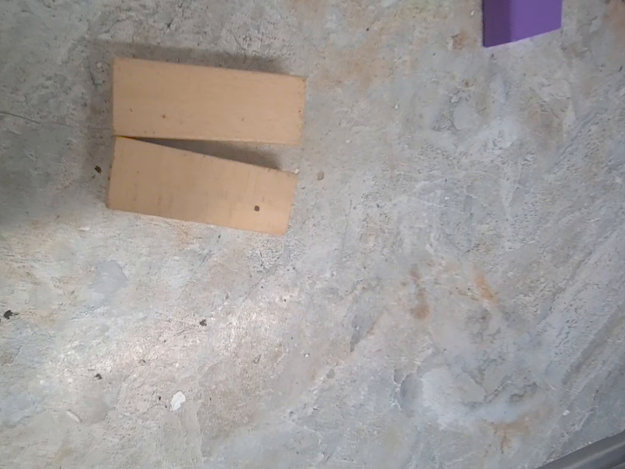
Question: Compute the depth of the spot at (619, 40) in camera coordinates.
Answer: 0.283 m

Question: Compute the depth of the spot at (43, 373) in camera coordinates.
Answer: 0.156 m

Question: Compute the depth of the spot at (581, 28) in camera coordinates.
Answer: 0.267 m

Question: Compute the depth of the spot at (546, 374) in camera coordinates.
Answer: 0.320 m

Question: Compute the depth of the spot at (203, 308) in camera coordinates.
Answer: 0.188 m

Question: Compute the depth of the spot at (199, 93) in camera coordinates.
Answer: 0.157 m

